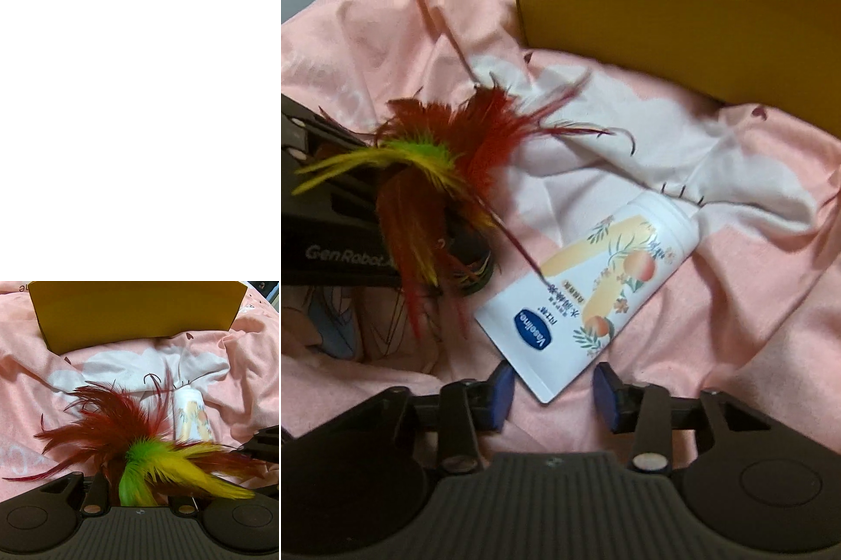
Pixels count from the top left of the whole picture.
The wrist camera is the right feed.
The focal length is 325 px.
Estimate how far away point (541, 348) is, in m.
0.134
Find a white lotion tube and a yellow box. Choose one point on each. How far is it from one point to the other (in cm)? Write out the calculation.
White lotion tube: pixel (595, 295), depth ≈ 13.7 cm
Yellow box: pixel (734, 48), depth ≈ 12.8 cm
Difference in the image plane ≈ 17.0 cm
Depth difference = 13.7 - 12.8 = 0.9 cm
Straight-line distance = √(difference in the image plane² + depth difference²) = √(17.0² + 0.9²) = 17.0 cm
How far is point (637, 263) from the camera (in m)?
0.140
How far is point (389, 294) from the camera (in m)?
0.155
